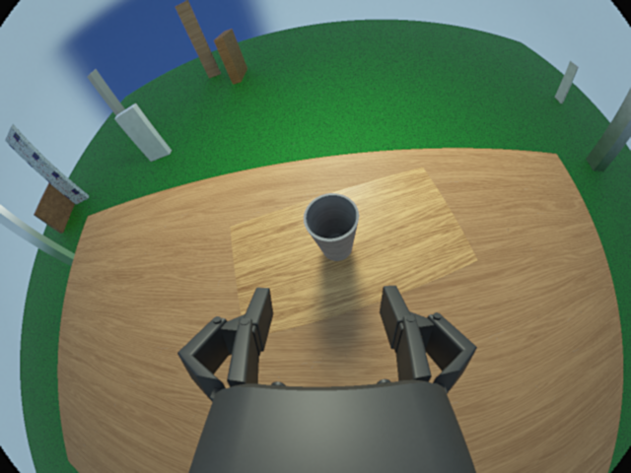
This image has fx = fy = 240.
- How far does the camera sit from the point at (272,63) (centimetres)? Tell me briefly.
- Around 215.8 cm.
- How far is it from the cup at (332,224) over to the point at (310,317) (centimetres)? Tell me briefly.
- It comes to 14.0 cm.
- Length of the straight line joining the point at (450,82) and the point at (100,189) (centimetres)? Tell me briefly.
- Estimated: 366.7 cm.
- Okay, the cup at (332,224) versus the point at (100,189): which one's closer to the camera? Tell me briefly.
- It looks like the cup at (332,224) is nearer.
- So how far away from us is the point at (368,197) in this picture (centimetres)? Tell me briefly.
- Roughly 39.4 cm.
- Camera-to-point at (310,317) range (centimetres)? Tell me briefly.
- Looks like 32.1 cm.
